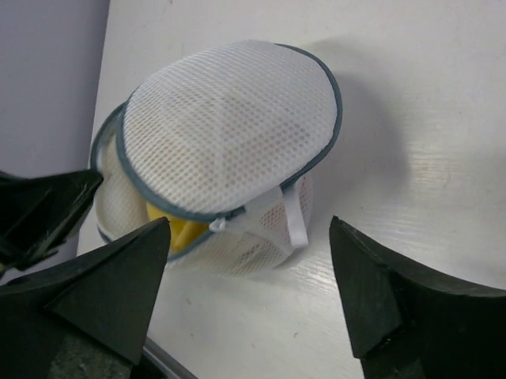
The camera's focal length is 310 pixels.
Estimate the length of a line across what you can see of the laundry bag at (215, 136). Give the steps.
True size ≈ 17.1 cm
Endpoints: (179, 268), (242, 41)
Size in the image = √((242 - 179)² + (268 - 41)²) = 236 px
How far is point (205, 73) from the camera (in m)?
0.21
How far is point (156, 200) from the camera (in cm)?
19.1
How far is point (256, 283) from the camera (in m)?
0.33
